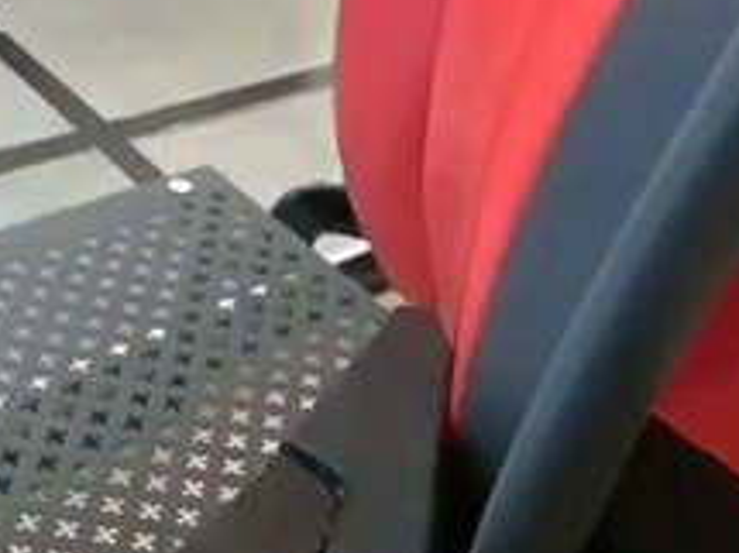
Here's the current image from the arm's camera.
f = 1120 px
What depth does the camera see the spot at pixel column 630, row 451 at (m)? 0.075 metres.
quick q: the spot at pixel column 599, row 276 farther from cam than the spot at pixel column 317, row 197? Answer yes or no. No.
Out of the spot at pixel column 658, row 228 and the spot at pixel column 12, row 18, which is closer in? The spot at pixel column 658, row 228.
